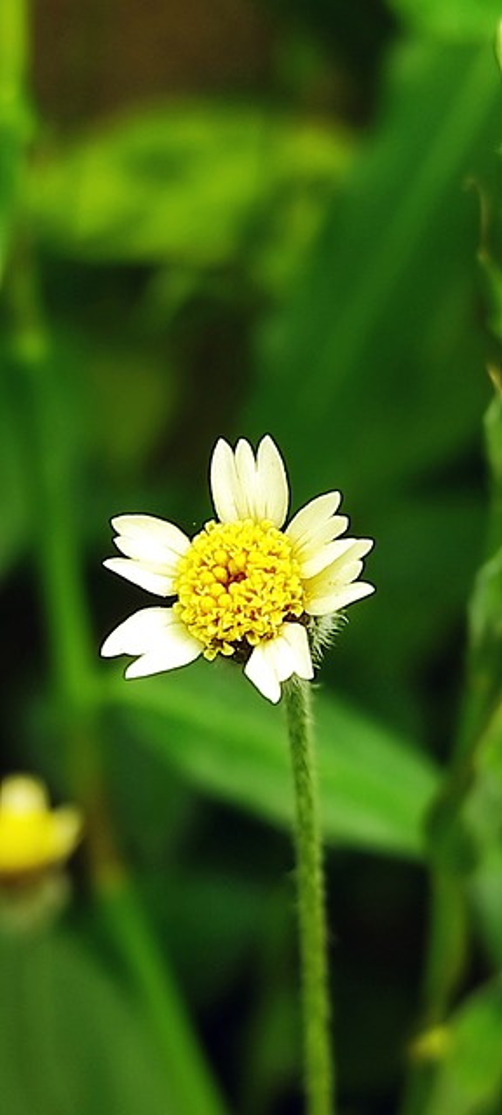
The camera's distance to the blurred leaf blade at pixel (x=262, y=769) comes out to 20.9cm.
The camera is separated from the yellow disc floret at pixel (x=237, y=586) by 14.1cm.
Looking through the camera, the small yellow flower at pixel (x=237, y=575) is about 14.1cm away.
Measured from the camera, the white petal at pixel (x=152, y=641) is 13.9cm away.
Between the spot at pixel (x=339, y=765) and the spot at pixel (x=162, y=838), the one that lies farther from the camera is the spot at pixel (x=162, y=838).
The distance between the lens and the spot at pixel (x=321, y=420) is 24.2cm.
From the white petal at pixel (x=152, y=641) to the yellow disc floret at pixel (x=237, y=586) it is 0.6cm.
